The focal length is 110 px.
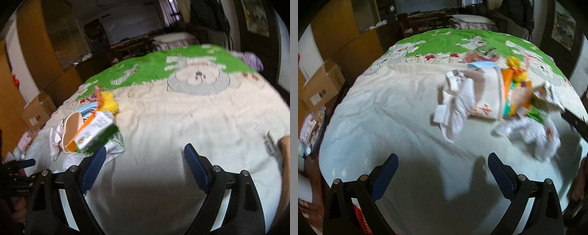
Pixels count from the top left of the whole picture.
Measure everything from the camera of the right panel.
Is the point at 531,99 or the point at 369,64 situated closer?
the point at 531,99

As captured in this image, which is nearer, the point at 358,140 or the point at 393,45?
the point at 358,140

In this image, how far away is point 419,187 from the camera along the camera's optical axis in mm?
109

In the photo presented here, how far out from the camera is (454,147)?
0.131 m

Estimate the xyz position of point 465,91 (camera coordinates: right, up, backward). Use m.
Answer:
(0.028, 0.041, -0.139)

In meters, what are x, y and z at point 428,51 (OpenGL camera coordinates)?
(-0.046, 0.216, -0.286)

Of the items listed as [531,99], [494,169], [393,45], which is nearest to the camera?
[494,169]

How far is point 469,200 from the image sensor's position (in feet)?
0.315

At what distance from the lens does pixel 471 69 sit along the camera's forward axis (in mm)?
143

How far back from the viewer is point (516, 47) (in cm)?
31.0

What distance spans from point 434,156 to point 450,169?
0.082 feet

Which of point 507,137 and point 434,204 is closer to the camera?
point 434,204

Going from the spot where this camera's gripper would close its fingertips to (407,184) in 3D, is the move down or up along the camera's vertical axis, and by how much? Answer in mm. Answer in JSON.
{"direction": "down", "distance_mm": 37}

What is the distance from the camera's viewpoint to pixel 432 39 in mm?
366

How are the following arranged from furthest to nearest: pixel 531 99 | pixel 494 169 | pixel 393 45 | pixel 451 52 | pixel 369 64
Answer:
pixel 369 64 > pixel 393 45 > pixel 451 52 > pixel 531 99 > pixel 494 169

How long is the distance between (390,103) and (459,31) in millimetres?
553

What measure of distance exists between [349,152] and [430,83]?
19.2 cm

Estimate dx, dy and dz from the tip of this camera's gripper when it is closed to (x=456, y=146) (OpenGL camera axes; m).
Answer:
(0.015, 0.007, -0.001)

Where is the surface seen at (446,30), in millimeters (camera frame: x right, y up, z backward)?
(15, 506, -457)

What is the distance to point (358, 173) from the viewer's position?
0.113 metres

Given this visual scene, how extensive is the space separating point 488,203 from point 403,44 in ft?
1.839

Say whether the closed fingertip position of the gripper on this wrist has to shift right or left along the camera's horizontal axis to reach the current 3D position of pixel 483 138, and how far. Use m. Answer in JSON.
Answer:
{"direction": "right", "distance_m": 0.050}

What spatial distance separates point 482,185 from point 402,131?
0.124 meters

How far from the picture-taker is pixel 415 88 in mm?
195

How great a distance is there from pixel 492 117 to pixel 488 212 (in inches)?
4.63

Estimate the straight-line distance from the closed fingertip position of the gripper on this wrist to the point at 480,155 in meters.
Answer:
0.044

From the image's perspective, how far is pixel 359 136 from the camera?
15.0cm
